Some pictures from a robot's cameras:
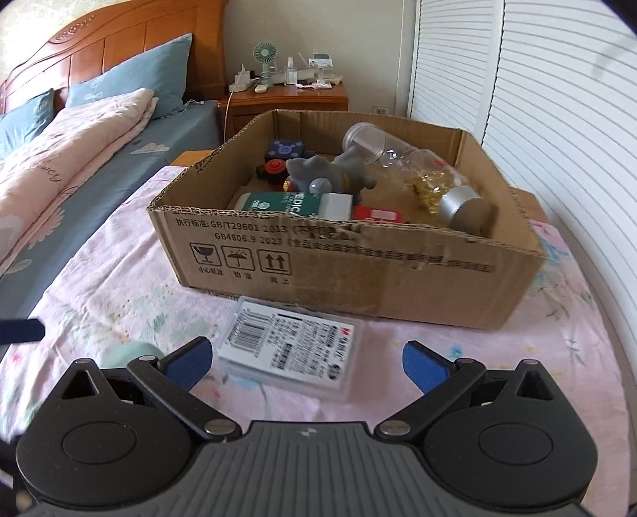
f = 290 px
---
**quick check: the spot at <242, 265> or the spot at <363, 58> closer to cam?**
Weighing the spot at <242, 265> against the spot at <363, 58> for camera distance, the nearer is the spot at <242, 265>.

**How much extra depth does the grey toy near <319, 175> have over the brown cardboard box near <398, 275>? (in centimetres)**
The range offset of the grey toy near <319, 175> beyond the brown cardboard box near <398, 275> is 5.5 cm.

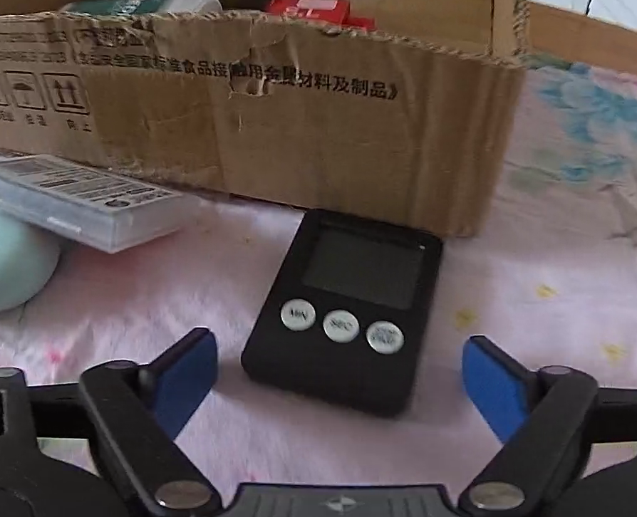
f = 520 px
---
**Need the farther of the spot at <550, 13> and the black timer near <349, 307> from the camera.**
When the spot at <550, 13> and the black timer near <349, 307> are compared by camera distance, the farther is the spot at <550, 13>.

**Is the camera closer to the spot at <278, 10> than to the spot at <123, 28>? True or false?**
false

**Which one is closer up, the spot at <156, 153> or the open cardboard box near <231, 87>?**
Of the spot at <156, 153> and the open cardboard box near <231, 87>, the one in front from the camera's view is the open cardboard box near <231, 87>.

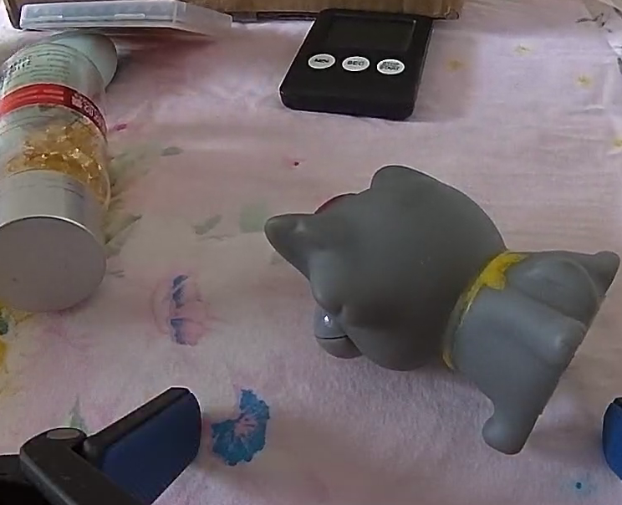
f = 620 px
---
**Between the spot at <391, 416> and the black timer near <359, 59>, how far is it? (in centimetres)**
The distance separating the black timer near <359, 59> and the spot at <391, 416> is roughly 14.8 cm.

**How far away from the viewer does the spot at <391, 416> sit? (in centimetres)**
The range from the camera to the spot at <391, 416> is 15.2 cm.

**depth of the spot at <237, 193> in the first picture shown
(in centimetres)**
The spot at <237, 193> in the first picture shown is at a depth of 28.7 cm.

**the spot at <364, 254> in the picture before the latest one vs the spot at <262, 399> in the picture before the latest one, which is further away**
Ranking the spot at <364, 254> in the picture before the latest one and the spot at <262, 399> in the picture before the latest one by depth, the farther comes out as the spot at <364, 254> in the picture before the latest one.

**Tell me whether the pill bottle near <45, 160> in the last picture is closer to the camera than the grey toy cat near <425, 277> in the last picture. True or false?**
false

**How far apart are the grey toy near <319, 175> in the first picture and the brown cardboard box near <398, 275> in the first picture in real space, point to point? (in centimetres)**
The actual distance between the grey toy near <319, 175> in the first picture and the brown cardboard box near <398, 275> in the first picture is close to 10.3 cm.

